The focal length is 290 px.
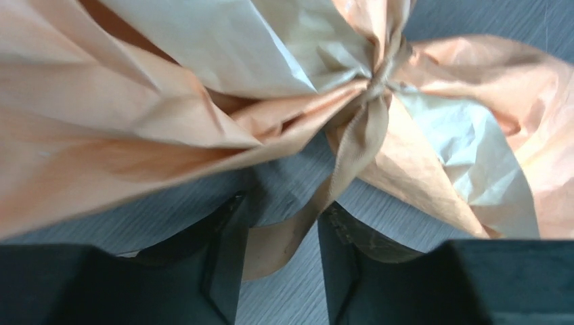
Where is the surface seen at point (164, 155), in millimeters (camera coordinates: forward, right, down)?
(69, -29, -2)

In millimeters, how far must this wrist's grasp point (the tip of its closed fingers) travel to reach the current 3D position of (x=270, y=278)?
48

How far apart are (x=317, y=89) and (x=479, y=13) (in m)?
0.196

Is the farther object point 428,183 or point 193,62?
point 428,183

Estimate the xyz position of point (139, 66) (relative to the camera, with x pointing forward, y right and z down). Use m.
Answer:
(0.057, -0.029, -0.019)

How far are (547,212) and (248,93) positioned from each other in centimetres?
19.1

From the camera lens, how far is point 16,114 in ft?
0.187

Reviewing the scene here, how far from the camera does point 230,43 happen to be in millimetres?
68

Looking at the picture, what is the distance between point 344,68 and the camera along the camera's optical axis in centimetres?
8.8

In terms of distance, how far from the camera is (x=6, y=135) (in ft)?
0.204

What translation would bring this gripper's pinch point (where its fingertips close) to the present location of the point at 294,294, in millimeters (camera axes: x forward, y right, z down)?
(20, 7, 58)

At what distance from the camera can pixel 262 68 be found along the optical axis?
2.87 inches

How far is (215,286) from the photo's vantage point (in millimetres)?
72

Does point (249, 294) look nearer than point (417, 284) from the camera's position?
No

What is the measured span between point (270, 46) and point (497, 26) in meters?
0.224

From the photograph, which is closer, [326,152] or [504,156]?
[504,156]

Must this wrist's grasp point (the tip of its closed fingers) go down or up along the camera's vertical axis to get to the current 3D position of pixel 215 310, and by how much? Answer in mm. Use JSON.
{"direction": "down", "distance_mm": 19}

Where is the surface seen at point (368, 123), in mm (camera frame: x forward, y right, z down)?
(91, 25, -12)

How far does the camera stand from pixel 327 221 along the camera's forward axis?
0.342 feet

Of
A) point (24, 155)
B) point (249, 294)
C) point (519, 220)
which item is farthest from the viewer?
point (249, 294)

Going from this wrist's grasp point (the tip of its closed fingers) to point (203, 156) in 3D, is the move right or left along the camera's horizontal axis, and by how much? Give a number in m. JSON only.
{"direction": "left", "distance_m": 0.017}

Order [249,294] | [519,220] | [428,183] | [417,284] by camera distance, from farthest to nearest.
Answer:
[249,294], [519,220], [428,183], [417,284]

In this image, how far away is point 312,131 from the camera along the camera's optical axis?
3.24 inches

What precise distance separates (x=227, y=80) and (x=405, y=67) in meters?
0.060

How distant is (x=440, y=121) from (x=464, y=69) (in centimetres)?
2.2

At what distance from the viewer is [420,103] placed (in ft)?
0.334

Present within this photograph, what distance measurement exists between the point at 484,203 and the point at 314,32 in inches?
4.39
